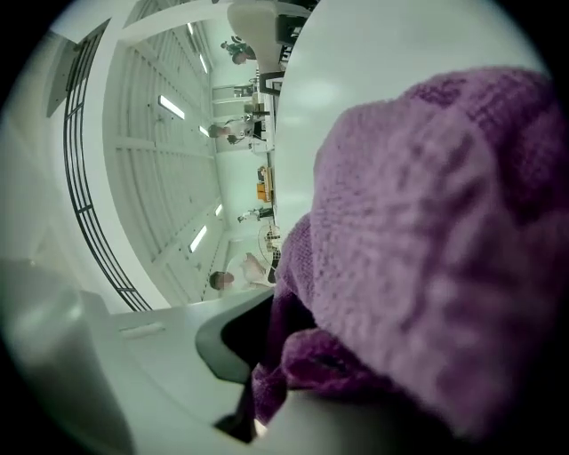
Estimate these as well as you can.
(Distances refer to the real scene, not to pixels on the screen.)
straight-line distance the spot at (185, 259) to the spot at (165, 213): 51 inches.
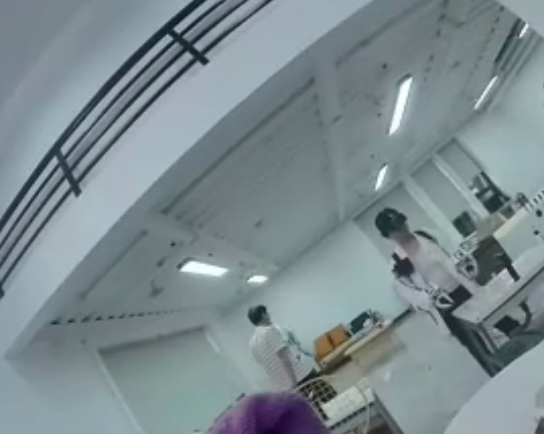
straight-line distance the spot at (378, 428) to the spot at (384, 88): 150 inches.
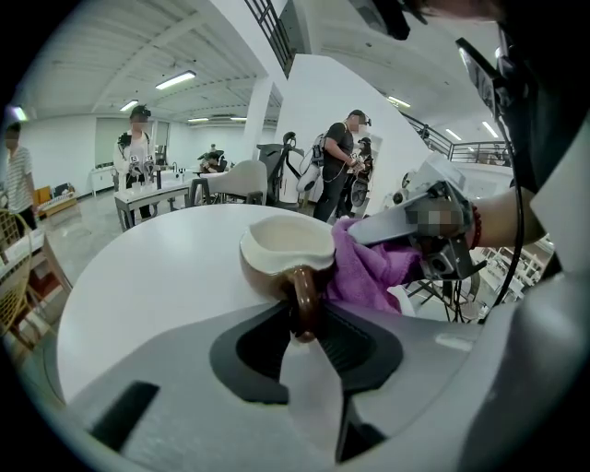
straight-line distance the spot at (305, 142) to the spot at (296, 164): 53 inches.
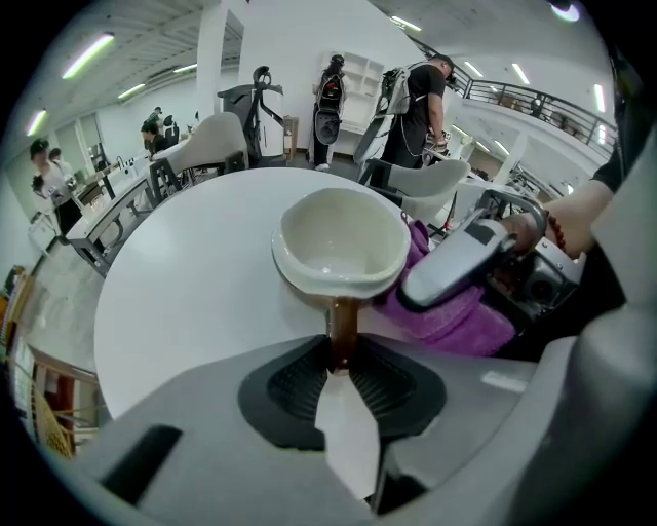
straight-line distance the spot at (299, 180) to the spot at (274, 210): 4 inches.
